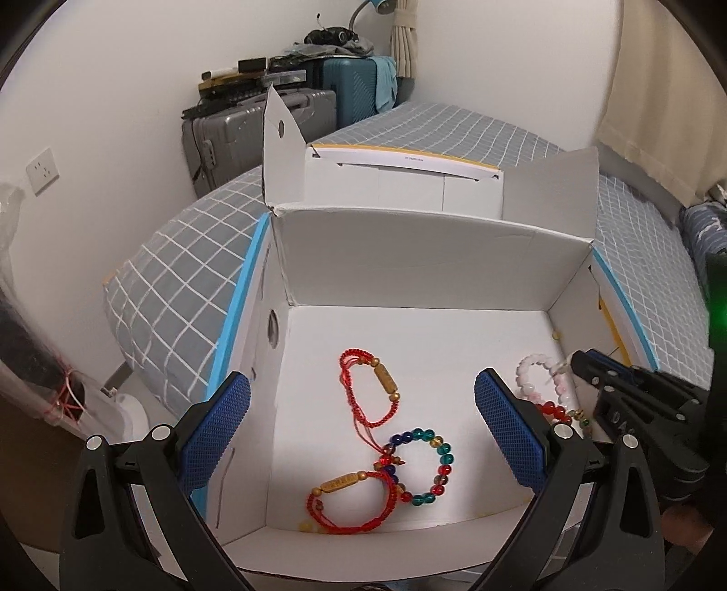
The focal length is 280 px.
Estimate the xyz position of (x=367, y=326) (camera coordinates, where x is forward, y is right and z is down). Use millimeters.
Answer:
(284, 6, 28)

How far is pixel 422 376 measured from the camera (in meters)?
0.25

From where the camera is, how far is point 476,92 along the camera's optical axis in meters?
0.88

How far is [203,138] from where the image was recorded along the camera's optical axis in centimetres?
53.9

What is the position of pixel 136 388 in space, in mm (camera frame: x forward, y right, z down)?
(714, -801, 318)

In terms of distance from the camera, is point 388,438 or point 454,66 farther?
point 454,66

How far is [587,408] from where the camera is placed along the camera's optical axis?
21.4cm

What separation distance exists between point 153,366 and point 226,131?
0.54m

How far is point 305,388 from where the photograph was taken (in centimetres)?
23.7

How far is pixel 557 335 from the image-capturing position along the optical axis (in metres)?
0.28

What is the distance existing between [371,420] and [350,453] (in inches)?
1.37

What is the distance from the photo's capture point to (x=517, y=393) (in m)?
0.24

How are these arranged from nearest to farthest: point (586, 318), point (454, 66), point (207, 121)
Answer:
1. point (586, 318)
2. point (207, 121)
3. point (454, 66)

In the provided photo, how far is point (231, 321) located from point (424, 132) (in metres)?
0.90

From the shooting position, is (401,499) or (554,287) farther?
(554,287)

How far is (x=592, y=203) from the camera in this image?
22.3 cm

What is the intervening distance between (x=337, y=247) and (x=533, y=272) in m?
0.21
